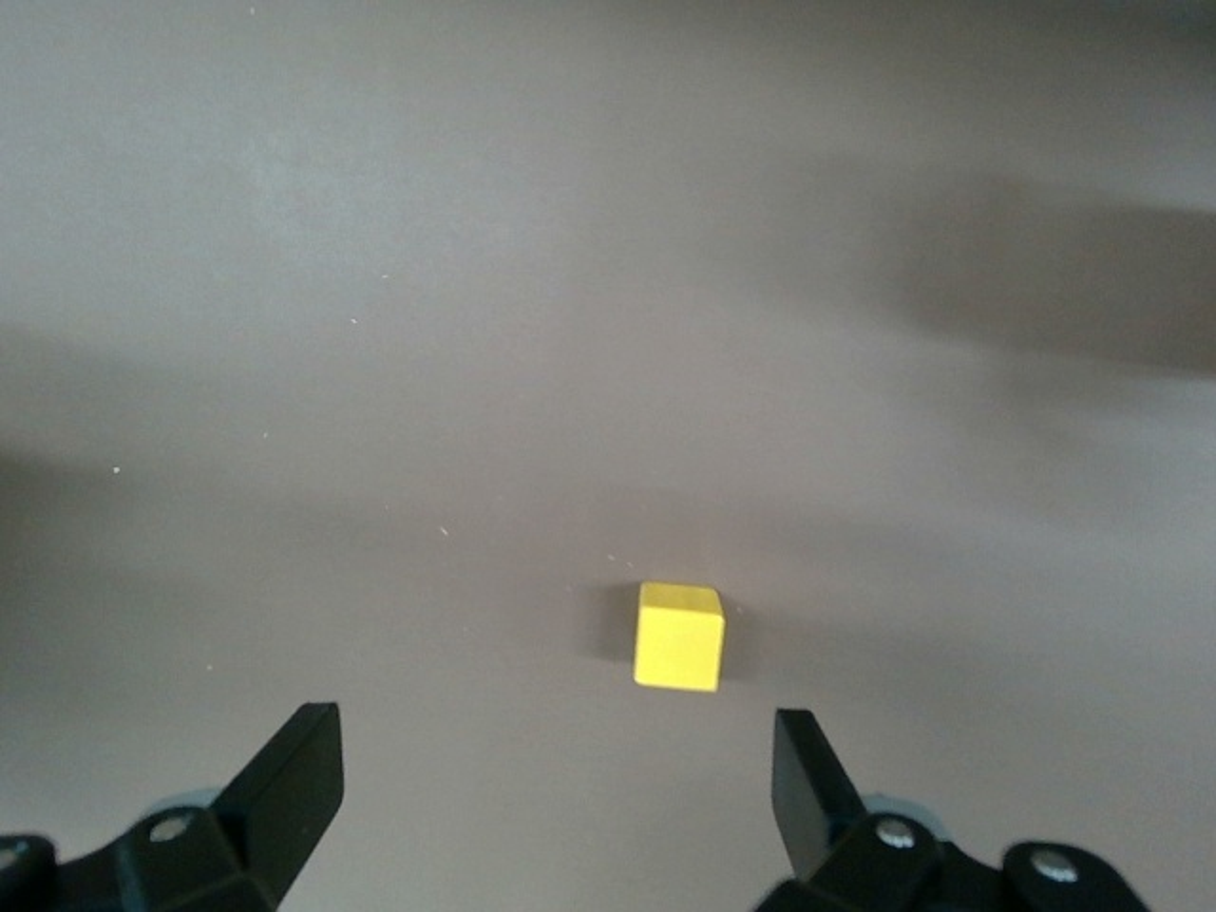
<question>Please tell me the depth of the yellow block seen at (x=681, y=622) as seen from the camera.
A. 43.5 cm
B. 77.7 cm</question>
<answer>A</answer>
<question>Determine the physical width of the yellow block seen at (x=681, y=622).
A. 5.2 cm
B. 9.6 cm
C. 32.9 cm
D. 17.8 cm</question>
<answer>A</answer>
